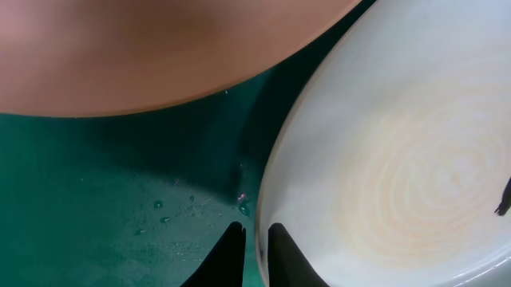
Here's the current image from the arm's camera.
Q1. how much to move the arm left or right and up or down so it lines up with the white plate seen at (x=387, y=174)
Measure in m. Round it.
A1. right by 0.06, up by 0.01

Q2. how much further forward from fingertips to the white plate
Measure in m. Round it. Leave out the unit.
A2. 0.02

